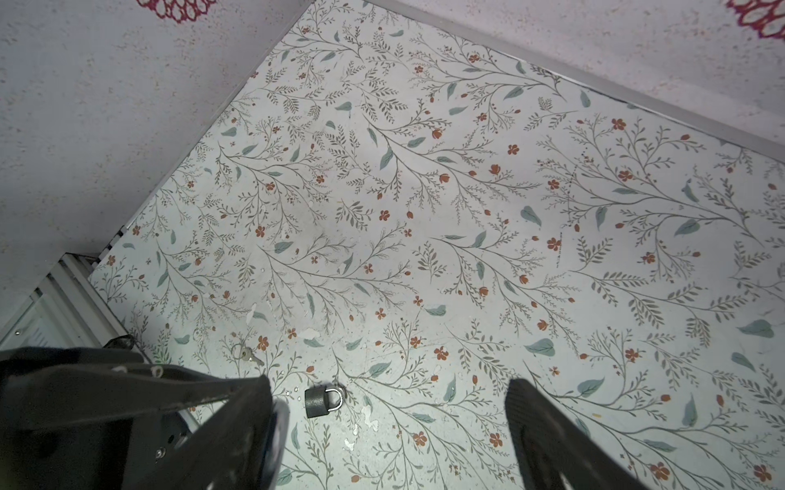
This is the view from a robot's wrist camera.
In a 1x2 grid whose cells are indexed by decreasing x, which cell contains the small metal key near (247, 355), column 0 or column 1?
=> column 1
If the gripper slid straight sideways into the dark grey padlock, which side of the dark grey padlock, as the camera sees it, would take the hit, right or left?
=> right
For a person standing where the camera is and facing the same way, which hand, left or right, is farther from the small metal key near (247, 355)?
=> right
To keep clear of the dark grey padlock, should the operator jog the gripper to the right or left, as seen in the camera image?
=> right
